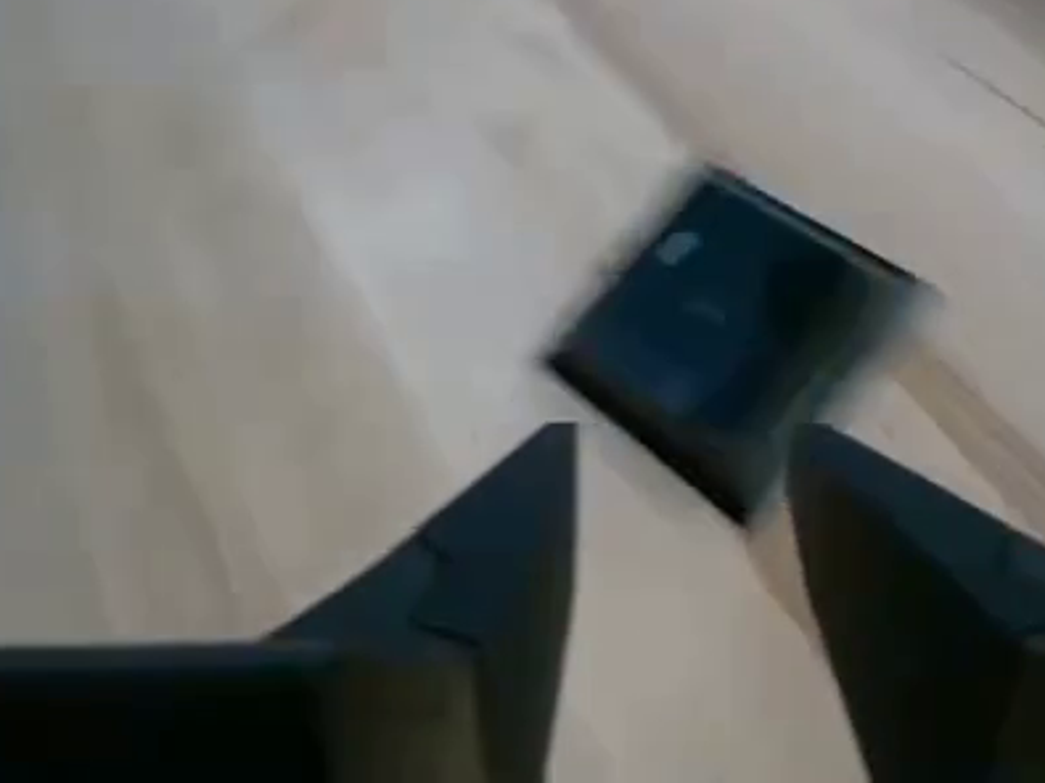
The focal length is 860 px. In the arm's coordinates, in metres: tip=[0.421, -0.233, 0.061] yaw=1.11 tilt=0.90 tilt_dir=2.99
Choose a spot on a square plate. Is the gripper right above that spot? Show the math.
Square plate: at (736, 342)
Where the gripper would land: (793, 556)
Error right in the picture ≈ -0.007 m
Error up in the picture ≈ 0.045 m
Picture right, in the arm's axes = (cos(yaw), sin(yaw)) = (cos(1.11), sin(1.11)) = (0.445, 0.896)
Picture up, in the arm's axes = (-sin(yaw), cos(yaw)) = (-0.896, 0.445)
Move = error right · picture right + error up · picture up = -0.007 · (0.445, 0.896) + 0.045 · (-0.896, 0.445) = (-0.043, 0.014) m
Goal = tip + move = (0.421, -0.233) + (-0.043, 0.014) = (0.378, -0.219) m
Distance to move = √((-0.043)² + 0.014²) = 0.045 m
Lined up (within 0.02 m)? 0.045 ≥ 0.02, so no
